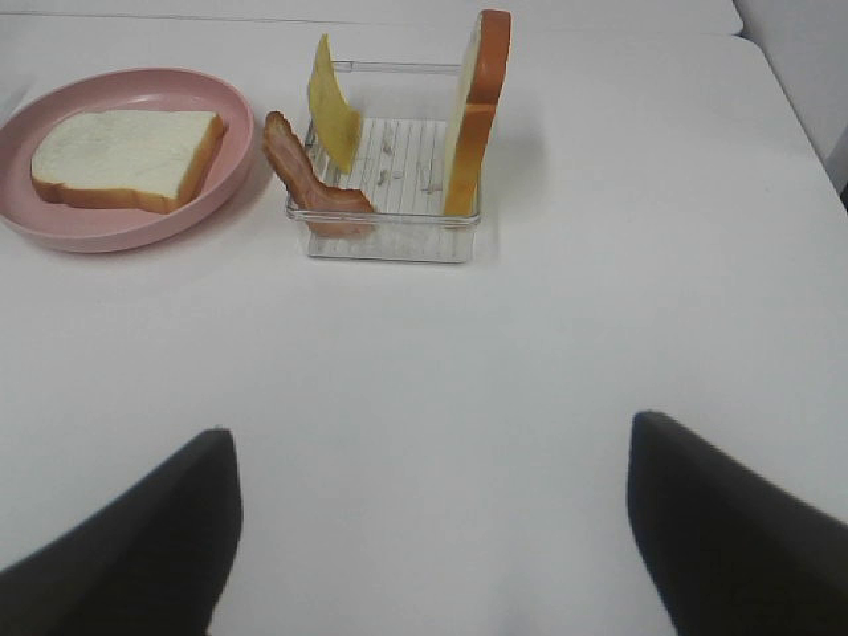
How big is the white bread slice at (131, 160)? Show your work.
True size ~ 13.6 cm
Edges: (32, 159), (210, 162)
Size in pixels = sqrt((210 - 32)**2 + (162 - 159)**2) = 178 px
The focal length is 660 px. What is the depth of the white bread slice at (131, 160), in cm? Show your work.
Depth = focal length * true size / size in pixels = 660 * 13.6 / 178 = 50.4 cm
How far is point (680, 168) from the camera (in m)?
0.54
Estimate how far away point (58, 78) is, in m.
0.63
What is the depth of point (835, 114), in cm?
52.6
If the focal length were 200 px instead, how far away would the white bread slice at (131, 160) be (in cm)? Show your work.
Depth = focal length * true size / size in pixels = 200 * 13.6 / 178 = 15.3 cm
